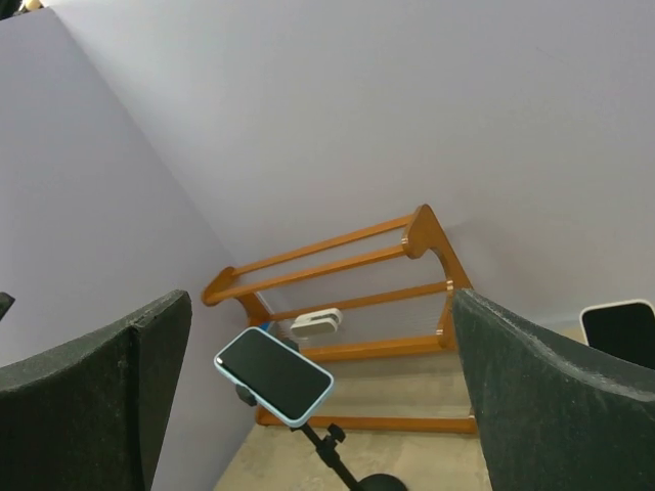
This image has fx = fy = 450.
**Give the depth of the point at (x=484, y=377) relative to the camera.**
Roughly 12.0 cm.

**I need to know if the point at (x=333, y=184) is closer than 40 cm to the camera.**
No.

**hey which is further back, the point at (x=576, y=247) or the point at (x=525, y=373)**
The point at (x=576, y=247) sits farther back.

**Answer this for the image: the point at (x=106, y=416) closer to the camera than the point at (x=364, y=217)?**
Yes.

